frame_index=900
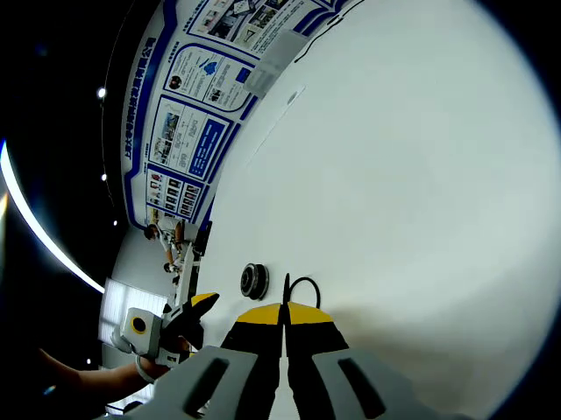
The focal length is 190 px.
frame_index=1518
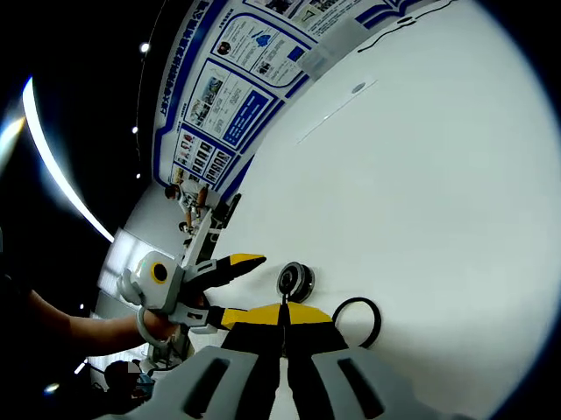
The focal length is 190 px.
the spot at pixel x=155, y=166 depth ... 340.8 cm
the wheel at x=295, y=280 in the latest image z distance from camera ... 17.6 cm
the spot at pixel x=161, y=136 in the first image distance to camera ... 200.5 cm
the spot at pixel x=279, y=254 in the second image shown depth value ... 26.6 cm
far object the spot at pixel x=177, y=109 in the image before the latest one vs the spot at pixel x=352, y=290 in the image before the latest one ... The spot at pixel x=177, y=109 in the image before the latest one
